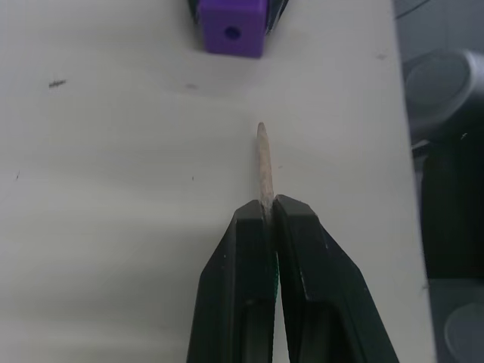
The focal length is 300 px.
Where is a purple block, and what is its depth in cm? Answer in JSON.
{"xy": [232, 23], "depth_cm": 12.4}
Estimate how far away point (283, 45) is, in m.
0.151
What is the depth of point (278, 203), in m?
0.090
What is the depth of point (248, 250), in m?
0.066
